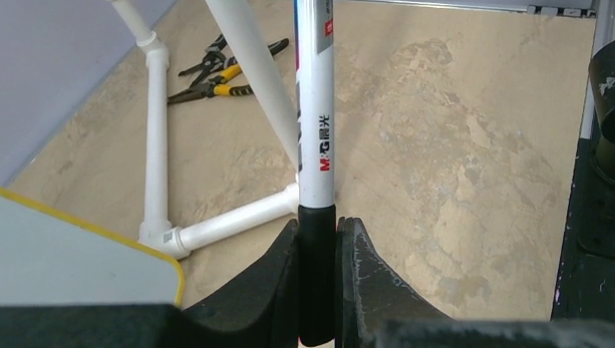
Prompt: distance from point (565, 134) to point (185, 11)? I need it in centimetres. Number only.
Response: 66.2

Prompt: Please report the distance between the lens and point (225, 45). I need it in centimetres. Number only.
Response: 69.8

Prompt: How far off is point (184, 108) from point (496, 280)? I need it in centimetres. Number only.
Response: 47.2

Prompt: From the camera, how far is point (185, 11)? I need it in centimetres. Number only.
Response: 79.2

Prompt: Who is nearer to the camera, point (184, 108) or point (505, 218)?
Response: point (505, 218)

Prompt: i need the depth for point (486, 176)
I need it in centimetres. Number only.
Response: 43.7

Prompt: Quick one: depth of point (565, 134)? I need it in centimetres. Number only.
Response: 43.6

